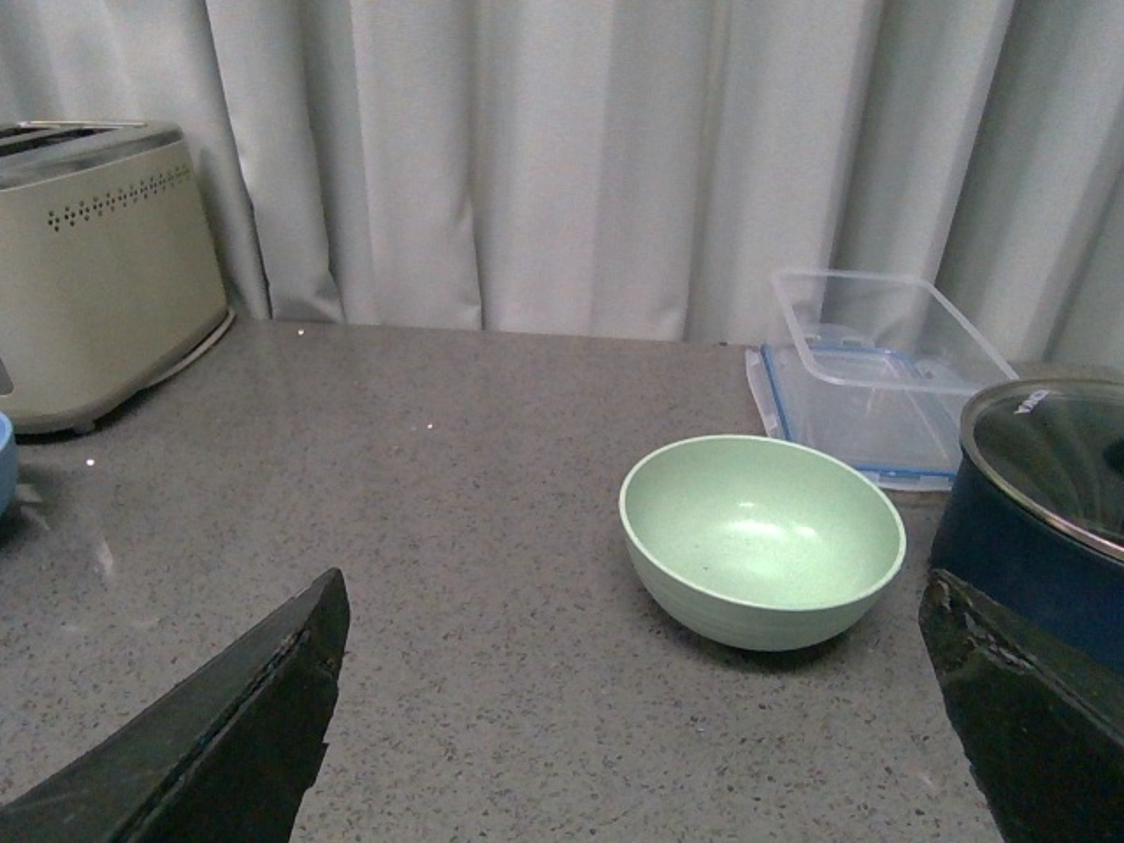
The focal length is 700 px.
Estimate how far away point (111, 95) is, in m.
0.62
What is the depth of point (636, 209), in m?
0.61
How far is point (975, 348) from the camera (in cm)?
51.3
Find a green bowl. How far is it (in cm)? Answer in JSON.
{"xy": [763, 540], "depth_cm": 39.7}
